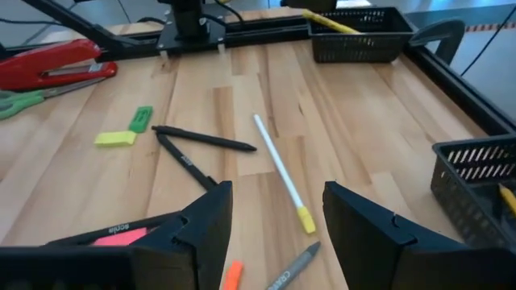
In a horizontally mirrored copy of this shot, the yellow pencil at 337,24 sits on which side of the yellow-green eraser at 110,139, right or left? Return JSON. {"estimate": "left"}
If the photo were rotated 180 degrees, which side of the yellow pencil at 337,24 would the yellow-green eraser at 110,139 be on, left or right? Return JSON. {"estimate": "right"}
Suppose the lens is sharp at the distance of the pink eraser at 122,238. Is the yellow pencil at 337,24 blurry from being in front of the focus or behind the focus? Return JSON. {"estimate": "behind the focus"}
To tow the pink eraser at 122,238 closer to the centre of the photo, which side of it should the rope be tied to, left or right? Return JSON. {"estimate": "right"}
